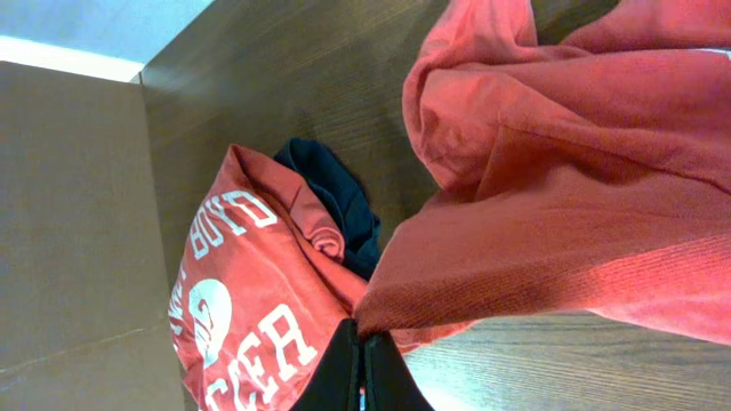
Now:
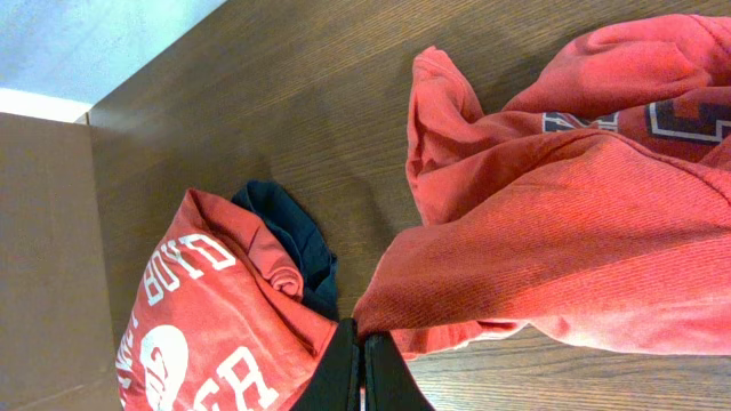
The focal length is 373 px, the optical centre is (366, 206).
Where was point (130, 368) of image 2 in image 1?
[181, 316]
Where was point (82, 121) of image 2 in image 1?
[136, 81]
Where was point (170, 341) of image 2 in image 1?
[215, 295]
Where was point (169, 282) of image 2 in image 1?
[213, 237]
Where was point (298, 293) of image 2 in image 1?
[339, 255]
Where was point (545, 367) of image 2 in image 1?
[603, 347]
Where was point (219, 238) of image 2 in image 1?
[262, 195]
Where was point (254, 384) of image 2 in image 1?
[293, 341]
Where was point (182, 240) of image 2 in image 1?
[225, 196]
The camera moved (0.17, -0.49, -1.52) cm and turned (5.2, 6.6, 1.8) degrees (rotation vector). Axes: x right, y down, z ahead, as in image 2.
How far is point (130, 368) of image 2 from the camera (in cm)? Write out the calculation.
Match in image 1: (181, 316)
Lens distortion: small
Without the rotation = (181, 316) rotated by (-5.2, -6.6, -1.8) degrees = (121, 370)
Disparity in x = 121 − 130 = -9 px, too small to triangulate
Depth ≈ 35.0 cm
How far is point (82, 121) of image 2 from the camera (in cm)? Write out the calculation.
Match in image 1: (136, 81)
Lens distortion: small
Without the rotation = (136, 81) rotated by (-5.2, -6.6, -1.8) degrees = (75, 117)
Disparity in x = 75 − 82 = -7 px, too small to triangulate
Depth ≈ 61.9 cm
